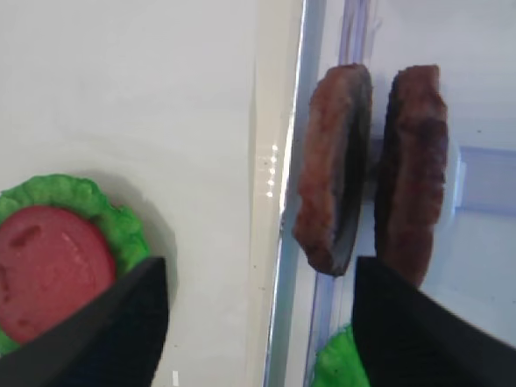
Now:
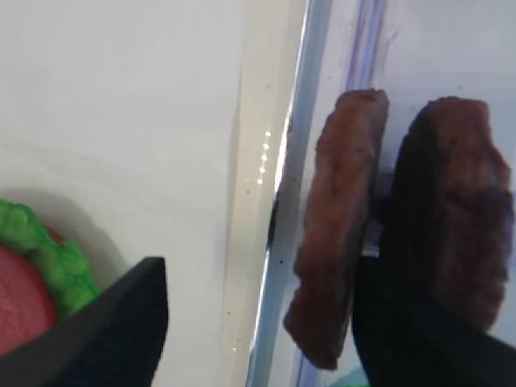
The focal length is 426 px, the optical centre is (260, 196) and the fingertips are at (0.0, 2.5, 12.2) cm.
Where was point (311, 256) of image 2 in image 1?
[308, 178]
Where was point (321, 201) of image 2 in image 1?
[314, 137]
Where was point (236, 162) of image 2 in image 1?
[253, 141]
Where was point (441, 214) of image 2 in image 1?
[397, 141]
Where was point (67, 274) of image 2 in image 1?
[124, 233]
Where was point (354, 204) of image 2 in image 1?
[336, 136]
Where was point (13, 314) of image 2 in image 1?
[83, 267]
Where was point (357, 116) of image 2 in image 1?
[338, 78]
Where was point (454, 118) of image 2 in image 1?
[410, 76]
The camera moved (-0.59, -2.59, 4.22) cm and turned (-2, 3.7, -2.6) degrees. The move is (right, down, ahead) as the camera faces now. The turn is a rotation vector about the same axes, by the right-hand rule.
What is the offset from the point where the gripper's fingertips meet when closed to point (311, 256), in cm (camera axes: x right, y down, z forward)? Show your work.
Same point in image 1: (308, 178)
Lens distortion: small
Without the rotation = (308, 178) rotated by (2, -3.7, 2.6) degrees = (281, 165)
Shift in y = 165 - 256 = -91 px
Pixels from centre = 165 - 196 = -31 px
Depth = (focal length × move down - pixels from centre × move ahead) / shift = (426 × (-2.59) - (-31) × 4.22) / (-91) = (-1103.34 - (-130.82)) / (-91) = -972.52 / (-91) = 10.7 cm
Right of the camera = (x - centre x) × depth / focal length = (311 - 260) × 10.7 / 426 = 1.3 cm
Down from the camera = (y - centre y) × depth / focal length = (256 - 196) × 10.7 / 426 = 1.5 cm
Offset = (right, down, depth) - fingertips = (1.3, 1.5, 10.7) - (0.0, 2.5, 12.2) = (1.3, -1.0, -1.5) cm
Between the fingers? maybe
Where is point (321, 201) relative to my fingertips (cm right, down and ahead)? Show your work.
Same point in image 1: (314, 137)
Lens distortion: small
Without the rotation = (314, 137) rotated by (2, -3.7, 2.6) degrees = (289, 124)
Shift in y = 124 - 201 = -77 px
Pixels from centre = 124 - 196 = -72 px
Depth = (focal length × move down - pixels from centre × move ahead) / shift = (426 × (-2.59) - (-72) × 4.22) / (-77) = (-1103.34 - (-303.84)) / (-77) = -799.5 / (-77) = 10.4 cm
Right of the camera = (x - centre x) × depth / focal length = (321 - 260) × 10.4 / 426 = 1.5 cm
Down from the camera = (y - centre y) × depth / focal length = (201 - 196) × 10.4 / 426 = 0.1 cm
Offset = (right, down, depth) - fingertips = (1.5, 0.1, 10.4) - (0.0, 2.5, 12.2) = (1.5, -2.4, -1.8) cm
Between the fingers? no
